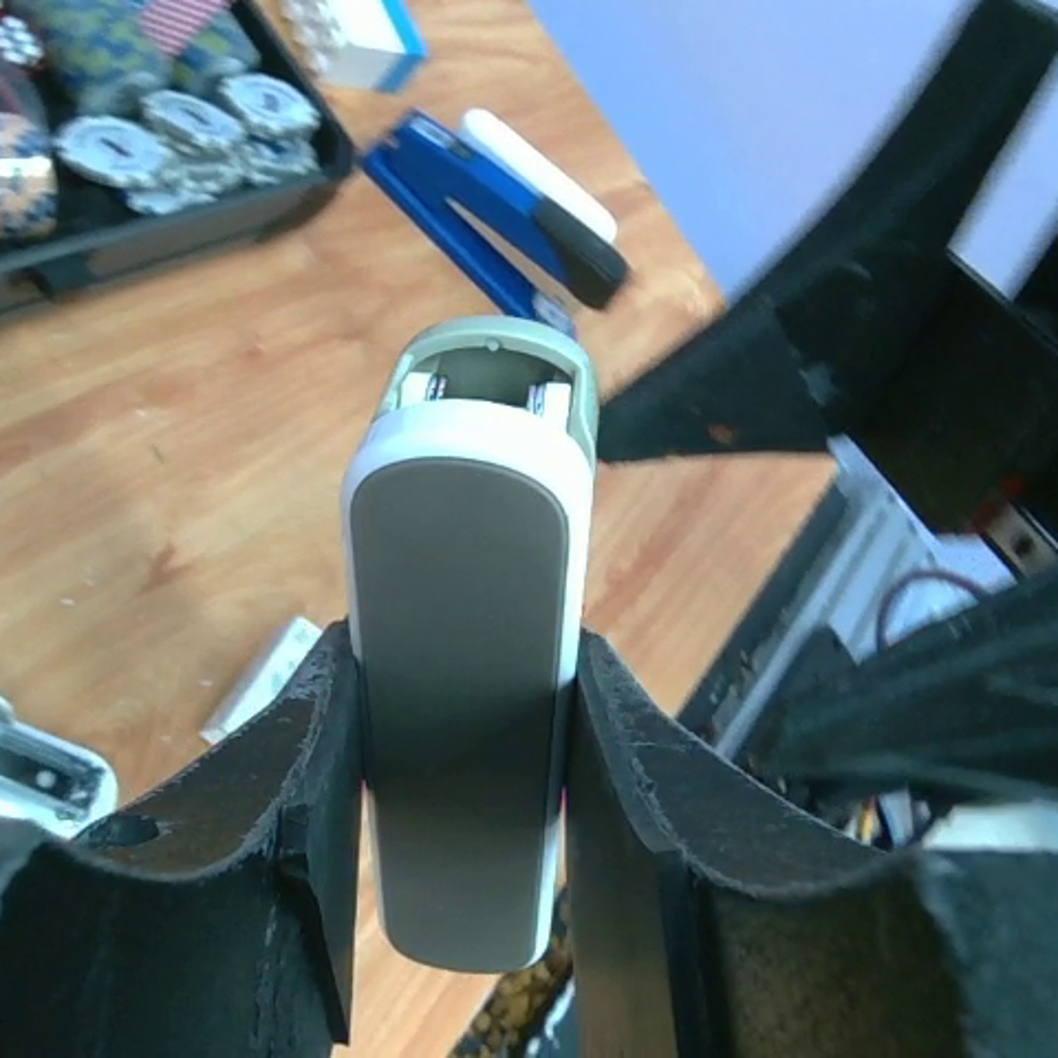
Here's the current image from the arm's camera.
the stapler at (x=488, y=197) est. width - 3.0 in
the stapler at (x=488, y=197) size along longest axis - 5.5 in
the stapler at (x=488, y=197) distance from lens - 19.3 in
